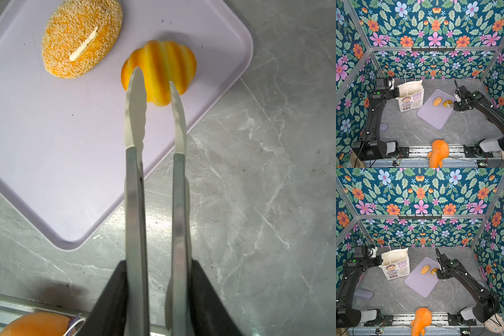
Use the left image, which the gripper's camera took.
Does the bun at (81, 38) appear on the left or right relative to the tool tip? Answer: Left
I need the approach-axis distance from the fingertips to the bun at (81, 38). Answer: Approx. 18 cm
